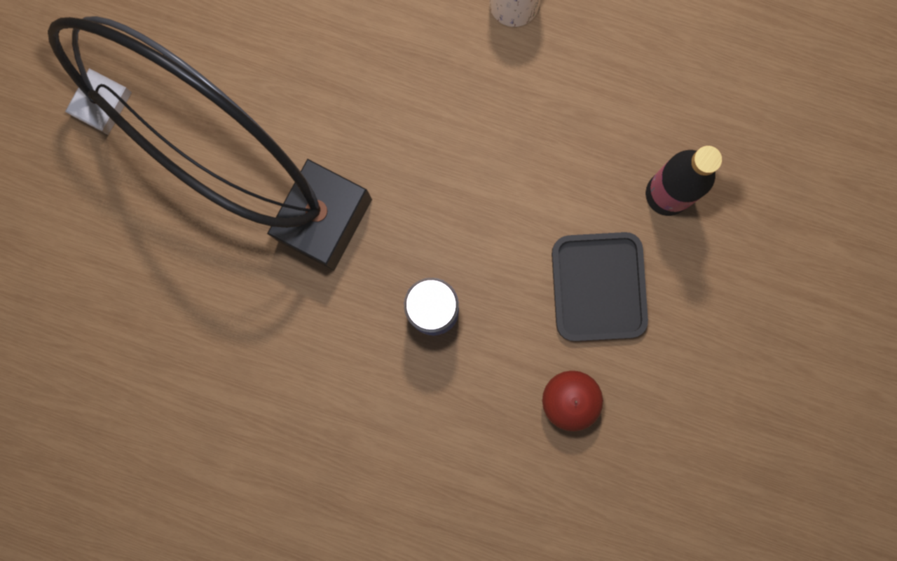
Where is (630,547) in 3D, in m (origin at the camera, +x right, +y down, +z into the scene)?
(0.234, 0.343, 1.375)

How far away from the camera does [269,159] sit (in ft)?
4.669

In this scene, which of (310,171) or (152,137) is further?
(152,137)

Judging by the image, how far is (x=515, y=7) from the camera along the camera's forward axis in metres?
1.352

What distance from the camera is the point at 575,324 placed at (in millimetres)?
1397

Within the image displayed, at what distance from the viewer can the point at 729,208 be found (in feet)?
4.626

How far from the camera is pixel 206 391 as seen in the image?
4.588 feet

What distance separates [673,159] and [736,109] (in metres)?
0.208

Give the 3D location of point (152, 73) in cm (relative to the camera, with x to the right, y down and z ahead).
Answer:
(-39.8, -27.7, 143.5)

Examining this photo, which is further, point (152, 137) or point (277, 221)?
point (152, 137)

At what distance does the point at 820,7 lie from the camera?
4.695ft

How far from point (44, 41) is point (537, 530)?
92.4 centimetres

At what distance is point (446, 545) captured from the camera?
1.378 m

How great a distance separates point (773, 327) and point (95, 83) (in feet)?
3.100

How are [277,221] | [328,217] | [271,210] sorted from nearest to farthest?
[277,221], [328,217], [271,210]

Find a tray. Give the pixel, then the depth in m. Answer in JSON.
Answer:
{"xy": [599, 286], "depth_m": 1.400}

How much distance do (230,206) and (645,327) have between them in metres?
0.554

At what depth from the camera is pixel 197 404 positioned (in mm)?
1397

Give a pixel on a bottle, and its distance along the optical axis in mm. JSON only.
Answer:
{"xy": [683, 180], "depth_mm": 1244}
